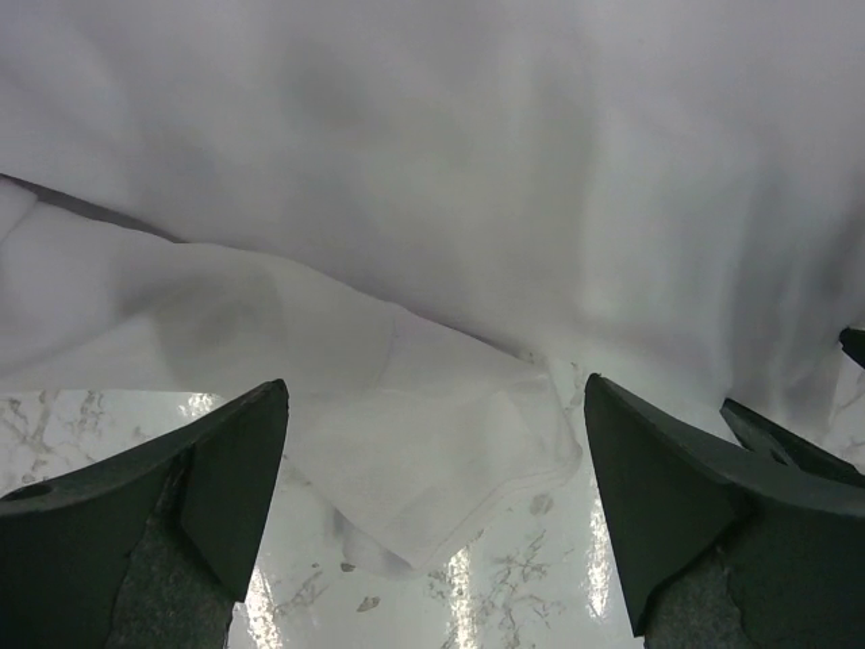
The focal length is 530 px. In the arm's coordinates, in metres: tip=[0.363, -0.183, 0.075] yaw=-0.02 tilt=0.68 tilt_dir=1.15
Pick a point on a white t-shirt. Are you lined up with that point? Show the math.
White t-shirt: pixel (446, 176)
Going straight down, the gripper lands at: (388, 337)
Error right in the image ≈ 0.023 m
Error up in the image ≈ 0.059 m
Image right, in the arm's axes = (cos(yaw), sin(yaw)) = (cos(-0.02), sin(-0.02)) = (1.000, -0.020)
Image up, in the arm's axes = (-sin(yaw), cos(yaw)) = (0.020, 1.000)
Move = error right × image right + error up × image up = 0.023 × (1.000, -0.020) + 0.059 × (0.020, 1.000) = (0.024, 0.059) m
Goal = tip + move = (0.363, -0.183) + (0.024, 0.059) = (0.387, -0.124) m
Length of the move = √(0.024² + 0.059²) = 0.064 m
Lined up (within 0.02 m)? 0.064 ≥ 0.02, so no
